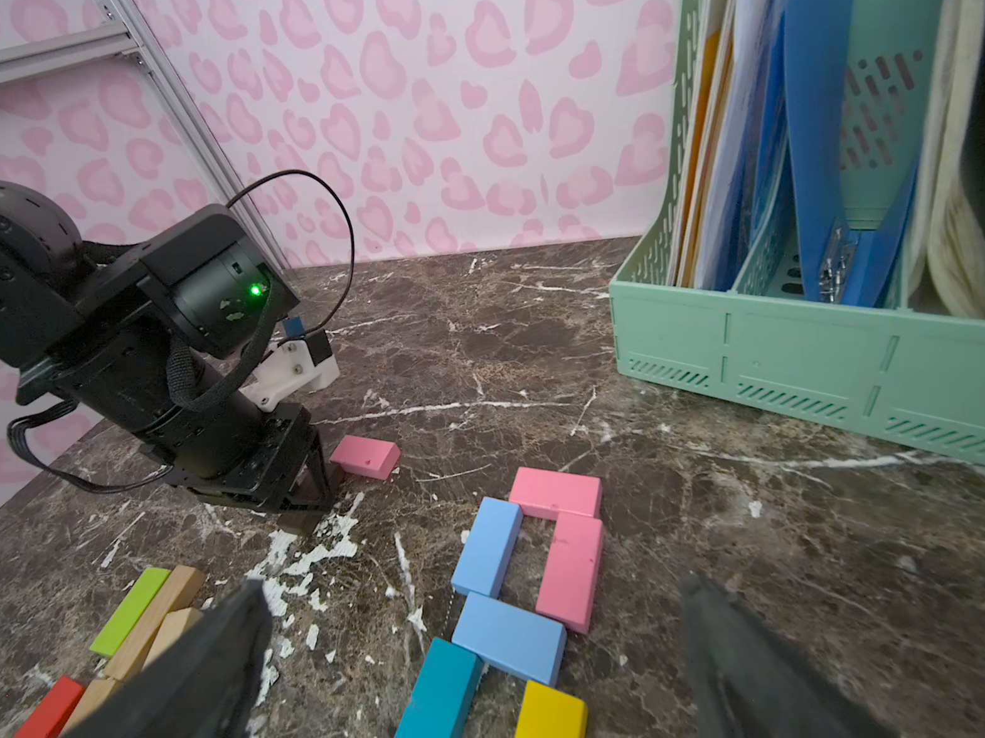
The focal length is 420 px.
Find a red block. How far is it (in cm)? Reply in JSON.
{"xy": [69, 689], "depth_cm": 30.3}
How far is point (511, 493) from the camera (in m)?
0.307
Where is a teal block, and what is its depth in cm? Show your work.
Position in the image: (441, 697)
Endpoints: (415, 687), (469, 708)
Size in the image = sqrt((469 - 415)^2 + (708 - 687)^2) = 58 px
Real size: about 3.2 cm
Depth = focal length * real size / size in the image = 420 * 3.2 / 58 = 23.2 cm
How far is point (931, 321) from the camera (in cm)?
21.3
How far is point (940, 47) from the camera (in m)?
0.199
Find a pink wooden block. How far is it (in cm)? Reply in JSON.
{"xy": [366, 457], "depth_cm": 37.6}
